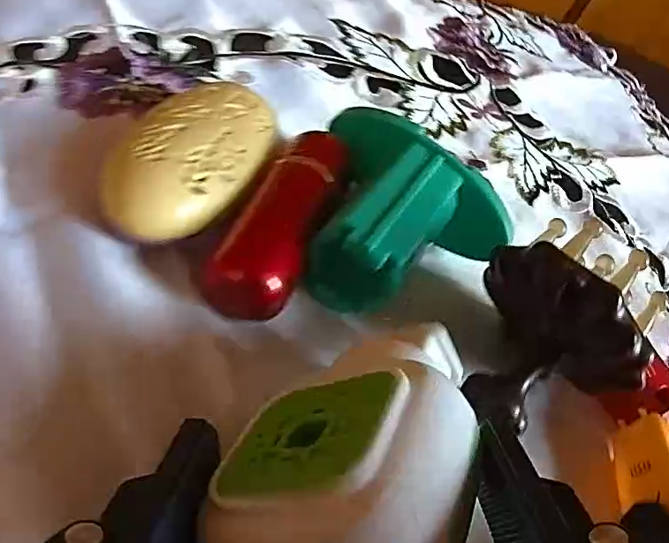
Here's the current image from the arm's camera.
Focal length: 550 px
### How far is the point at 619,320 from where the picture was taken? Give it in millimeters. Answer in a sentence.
In camera coordinates, the point at 619,320 has a depth of 133 mm.

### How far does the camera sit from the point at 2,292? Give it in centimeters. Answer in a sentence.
The distance between the lens and the point at 2,292 is 12.8 cm.

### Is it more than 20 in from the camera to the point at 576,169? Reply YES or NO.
NO

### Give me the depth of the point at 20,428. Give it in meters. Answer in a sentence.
Seen from the camera, the point at 20,428 lies at a depth of 0.111 m.

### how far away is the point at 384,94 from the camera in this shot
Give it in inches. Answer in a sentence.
Along the camera's viewing axis, the point at 384,94 is 9.6 in out.

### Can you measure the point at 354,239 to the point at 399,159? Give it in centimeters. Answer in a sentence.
In the real scene, the point at 354,239 and the point at 399,159 are separated by 3.8 cm, point to point.

